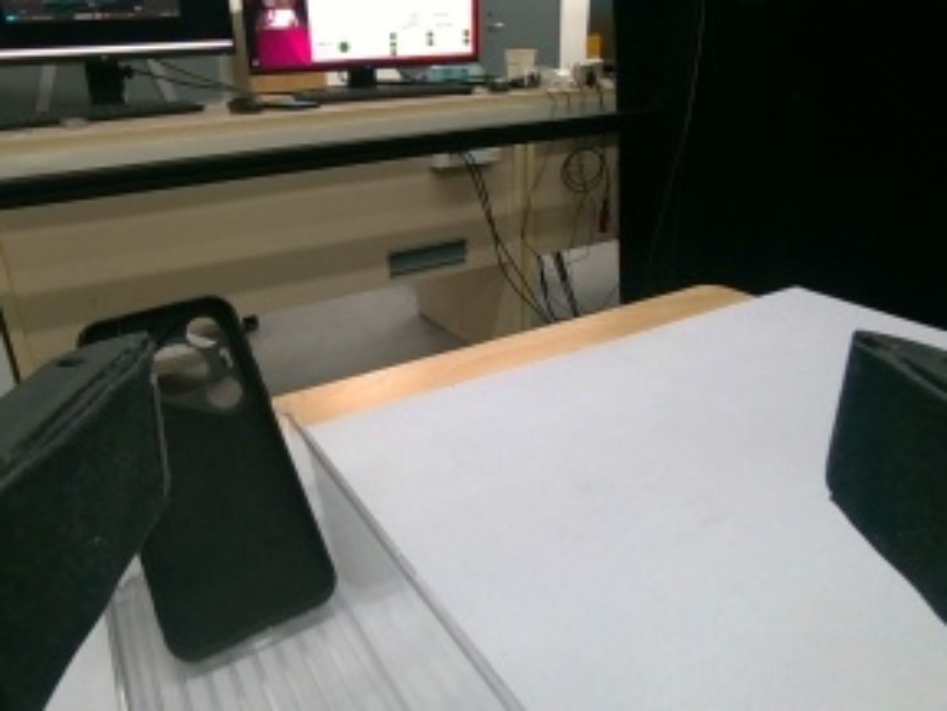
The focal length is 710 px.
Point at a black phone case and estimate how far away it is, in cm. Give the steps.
Position in the image: (234, 555)
Edges: (152, 312), (257, 629)
Span in the image = √((257 - 152)² + (629 - 312)²) = 334 px
Actual span ≈ 16.3 cm
Depth = focal length · actual span / span in the image = 710 · 16.3 / 334 = 34.6 cm
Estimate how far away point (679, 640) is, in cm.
30.8
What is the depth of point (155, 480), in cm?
8.9
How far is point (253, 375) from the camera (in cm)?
36.3
